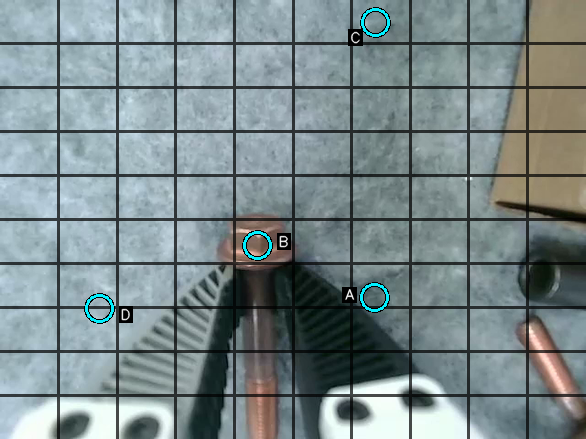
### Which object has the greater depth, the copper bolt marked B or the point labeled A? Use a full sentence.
Of the copper bolt marked B and the point labeled A, the one sitting further away is the point labeled A.

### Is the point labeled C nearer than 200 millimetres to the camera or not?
Yes

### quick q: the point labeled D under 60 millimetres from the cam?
No

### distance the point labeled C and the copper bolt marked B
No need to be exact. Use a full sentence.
Between the point labeled C and the copper bolt marked B, the distance is 79 millimetres.

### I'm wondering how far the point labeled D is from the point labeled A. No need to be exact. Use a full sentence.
The estimated distance from the point labeled D to the point labeled A is 84 millimetres.

